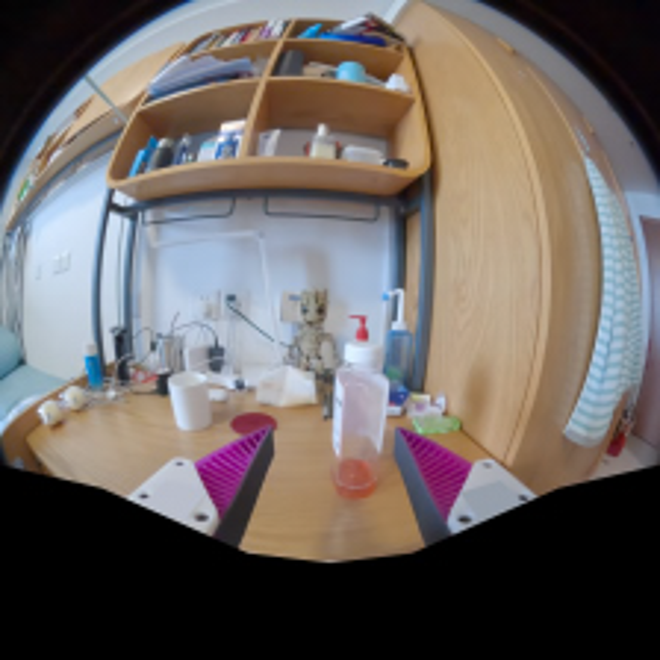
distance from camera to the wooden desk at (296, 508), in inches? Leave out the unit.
9.6
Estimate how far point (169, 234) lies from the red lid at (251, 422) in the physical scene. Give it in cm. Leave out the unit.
62.0
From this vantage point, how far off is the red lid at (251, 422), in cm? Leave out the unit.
44.4
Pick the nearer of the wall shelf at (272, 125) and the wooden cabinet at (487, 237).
wooden cabinet
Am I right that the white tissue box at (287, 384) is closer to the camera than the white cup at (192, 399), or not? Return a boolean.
false
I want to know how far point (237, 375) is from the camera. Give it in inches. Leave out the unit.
23.6
